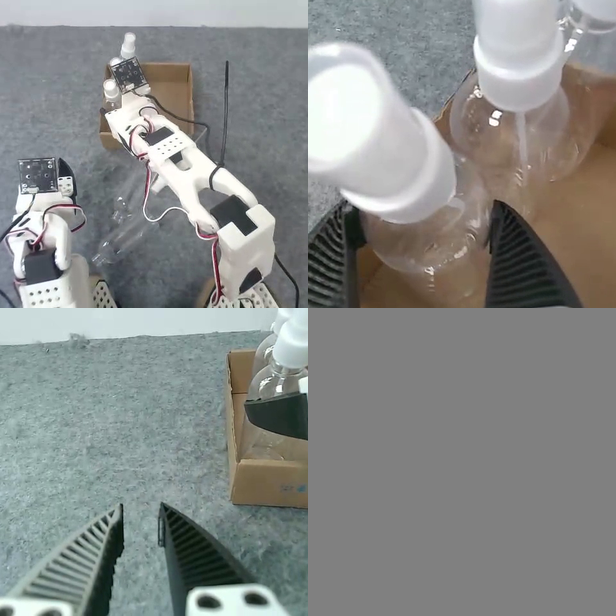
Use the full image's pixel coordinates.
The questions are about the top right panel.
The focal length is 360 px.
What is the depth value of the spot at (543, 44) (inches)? 3.3 in
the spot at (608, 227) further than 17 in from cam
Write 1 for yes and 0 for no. 0
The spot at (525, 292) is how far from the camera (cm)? 8.9 cm
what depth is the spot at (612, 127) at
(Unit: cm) 20.3 cm
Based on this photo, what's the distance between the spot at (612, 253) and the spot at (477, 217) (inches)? 4.4 in
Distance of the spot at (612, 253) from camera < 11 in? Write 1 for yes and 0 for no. 1
